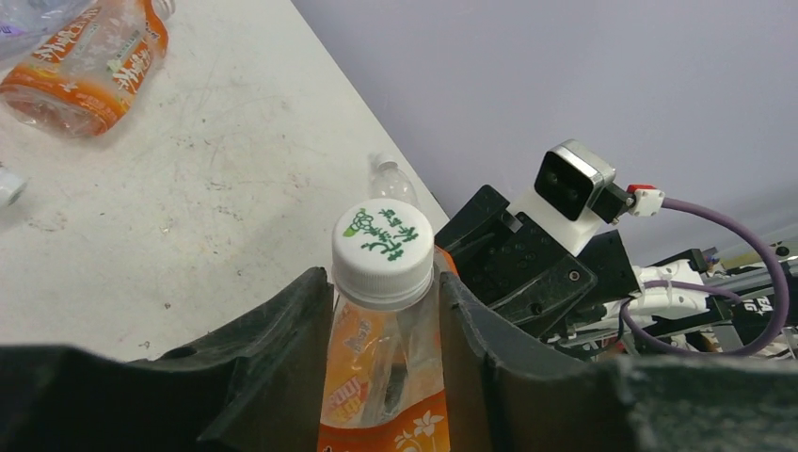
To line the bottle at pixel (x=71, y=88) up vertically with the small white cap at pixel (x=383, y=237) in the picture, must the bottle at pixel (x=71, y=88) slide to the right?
yes
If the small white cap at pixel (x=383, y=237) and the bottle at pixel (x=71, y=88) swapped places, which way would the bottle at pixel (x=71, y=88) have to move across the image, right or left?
right
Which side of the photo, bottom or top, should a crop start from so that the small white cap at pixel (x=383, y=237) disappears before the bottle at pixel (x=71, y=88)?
bottom
